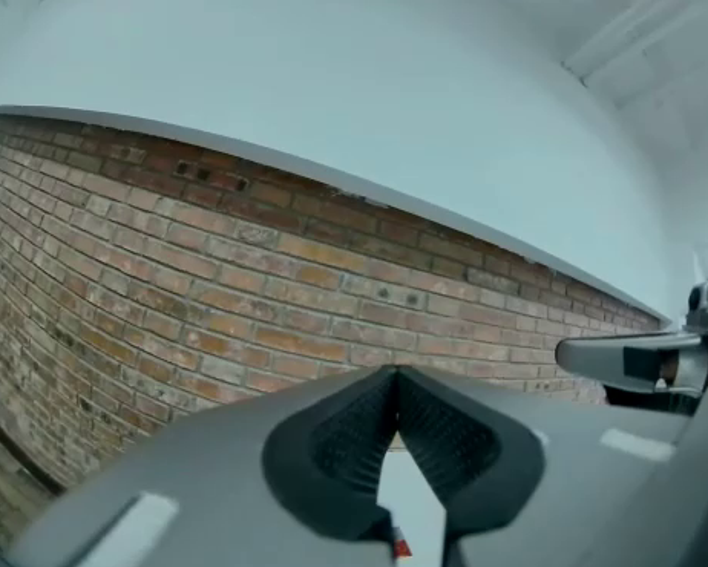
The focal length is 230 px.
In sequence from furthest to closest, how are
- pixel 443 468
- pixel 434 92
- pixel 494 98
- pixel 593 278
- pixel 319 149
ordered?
pixel 593 278 → pixel 494 98 → pixel 434 92 → pixel 319 149 → pixel 443 468

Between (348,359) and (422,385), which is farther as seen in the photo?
(348,359)

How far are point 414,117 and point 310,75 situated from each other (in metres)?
0.28

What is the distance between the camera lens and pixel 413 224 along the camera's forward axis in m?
0.62

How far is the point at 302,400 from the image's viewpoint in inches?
3.03

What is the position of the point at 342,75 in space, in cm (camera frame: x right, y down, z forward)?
(-5.2, -51.6, 45.5)

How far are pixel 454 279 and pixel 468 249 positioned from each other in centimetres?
11.0

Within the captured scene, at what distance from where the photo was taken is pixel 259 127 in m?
0.43

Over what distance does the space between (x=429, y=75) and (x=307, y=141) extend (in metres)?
0.44

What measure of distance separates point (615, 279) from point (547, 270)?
37.3 centimetres

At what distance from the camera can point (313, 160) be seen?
44.3 cm

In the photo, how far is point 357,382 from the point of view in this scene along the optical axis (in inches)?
3.70

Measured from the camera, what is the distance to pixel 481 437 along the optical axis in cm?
5.6

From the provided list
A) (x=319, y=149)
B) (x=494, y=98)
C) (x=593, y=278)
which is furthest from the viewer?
(x=593, y=278)

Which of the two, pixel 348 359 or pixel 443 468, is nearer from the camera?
pixel 443 468

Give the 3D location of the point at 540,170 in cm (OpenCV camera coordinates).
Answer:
(60.1, -36.6, 54.9)

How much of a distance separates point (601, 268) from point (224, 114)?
1313mm

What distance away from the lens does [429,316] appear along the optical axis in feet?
2.03

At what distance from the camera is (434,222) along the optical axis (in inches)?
24.72

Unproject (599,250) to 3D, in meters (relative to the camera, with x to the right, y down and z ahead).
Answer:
(0.960, -0.105, 0.596)

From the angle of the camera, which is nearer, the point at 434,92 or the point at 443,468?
the point at 443,468

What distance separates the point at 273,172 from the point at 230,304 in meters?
0.35

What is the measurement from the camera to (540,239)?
1.752 ft
